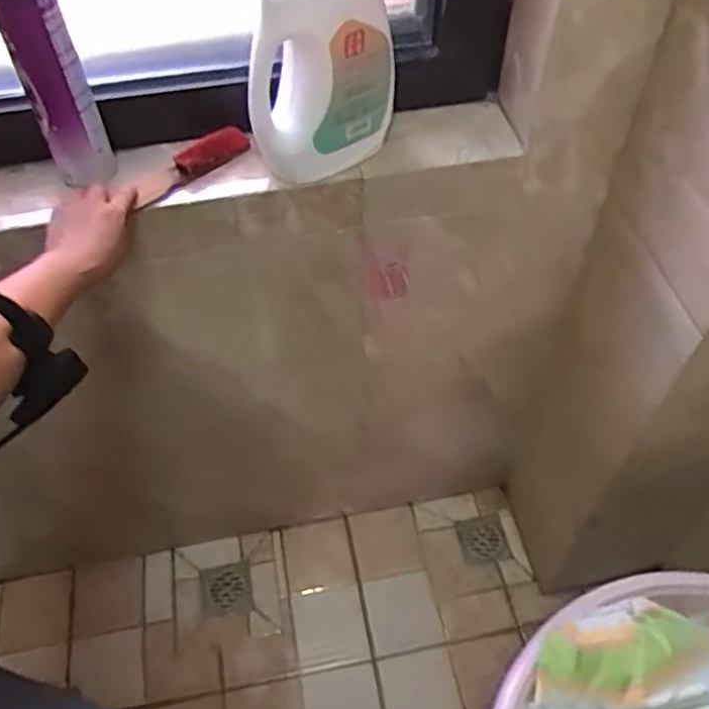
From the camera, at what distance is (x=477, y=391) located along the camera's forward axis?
1200 millimetres

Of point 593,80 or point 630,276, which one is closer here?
point 593,80

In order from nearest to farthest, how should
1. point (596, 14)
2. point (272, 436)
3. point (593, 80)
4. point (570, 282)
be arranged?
point (596, 14) → point (593, 80) → point (570, 282) → point (272, 436)

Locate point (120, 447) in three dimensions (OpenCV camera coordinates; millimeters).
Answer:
(-387, 153, 1139)

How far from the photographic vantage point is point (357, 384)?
1.126m

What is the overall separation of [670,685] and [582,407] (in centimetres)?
43.9

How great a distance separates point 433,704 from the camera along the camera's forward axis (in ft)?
4.410

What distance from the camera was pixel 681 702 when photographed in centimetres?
75.7

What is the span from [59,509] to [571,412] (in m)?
0.911

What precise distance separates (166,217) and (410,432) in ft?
2.134

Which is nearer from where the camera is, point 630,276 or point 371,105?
point 371,105

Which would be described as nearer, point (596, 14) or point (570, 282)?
point (596, 14)

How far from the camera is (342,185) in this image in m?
0.804

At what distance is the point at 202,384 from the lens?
1.048 metres

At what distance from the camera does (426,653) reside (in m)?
1.398

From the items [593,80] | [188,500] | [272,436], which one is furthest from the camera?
[188,500]

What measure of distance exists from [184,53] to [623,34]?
0.506 m

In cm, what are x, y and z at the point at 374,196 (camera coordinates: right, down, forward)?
(2.4, -19.5, 83.1)

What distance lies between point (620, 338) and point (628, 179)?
219 mm

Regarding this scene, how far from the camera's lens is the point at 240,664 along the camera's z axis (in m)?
1.396

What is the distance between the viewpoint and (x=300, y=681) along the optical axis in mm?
1377

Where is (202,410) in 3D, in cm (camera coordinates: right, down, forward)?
(-24.5, 8.9, 110.6)

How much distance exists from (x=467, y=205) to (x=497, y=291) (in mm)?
175
